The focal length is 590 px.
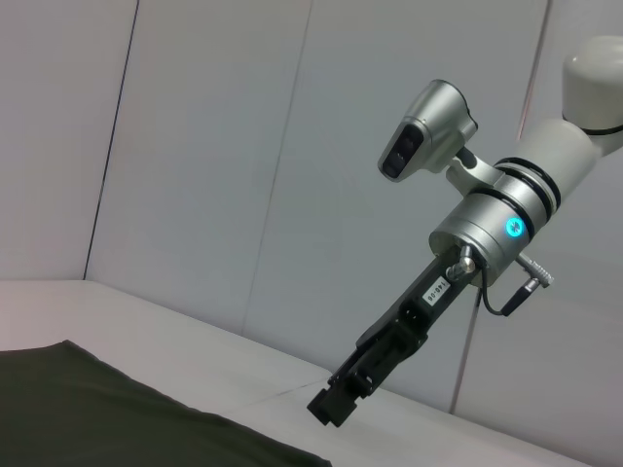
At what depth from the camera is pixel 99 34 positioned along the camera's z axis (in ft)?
3.390

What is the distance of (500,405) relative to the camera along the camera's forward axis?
2.595ft

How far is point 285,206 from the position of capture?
948mm

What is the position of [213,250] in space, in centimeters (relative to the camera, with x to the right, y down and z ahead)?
(-15.5, 2.4, 100.7)

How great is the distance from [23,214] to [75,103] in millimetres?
208

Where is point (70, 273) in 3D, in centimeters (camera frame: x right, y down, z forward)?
(-42.9, 6.9, 109.5)

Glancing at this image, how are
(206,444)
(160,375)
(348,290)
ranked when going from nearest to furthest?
(206,444)
(160,375)
(348,290)

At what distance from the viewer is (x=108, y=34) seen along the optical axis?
104.6cm

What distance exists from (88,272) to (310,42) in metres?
0.593

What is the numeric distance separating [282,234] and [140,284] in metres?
0.302

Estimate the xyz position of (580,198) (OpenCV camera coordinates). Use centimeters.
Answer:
(34.8, -4.7, 75.6)

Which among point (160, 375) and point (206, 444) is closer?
point (206, 444)

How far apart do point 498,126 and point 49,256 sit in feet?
2.523

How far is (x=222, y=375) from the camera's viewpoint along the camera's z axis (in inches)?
29.82

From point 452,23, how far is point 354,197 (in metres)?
0.280

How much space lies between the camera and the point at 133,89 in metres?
1.086

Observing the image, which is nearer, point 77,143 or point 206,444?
point 206,444

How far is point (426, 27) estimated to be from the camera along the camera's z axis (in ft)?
2.805

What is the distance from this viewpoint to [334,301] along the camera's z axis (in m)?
0.905

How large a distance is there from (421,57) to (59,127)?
0.603 m

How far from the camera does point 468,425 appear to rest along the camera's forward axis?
2.561 ft

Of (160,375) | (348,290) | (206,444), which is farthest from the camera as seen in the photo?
(348,290)

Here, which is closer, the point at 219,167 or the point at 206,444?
the point at 206,444
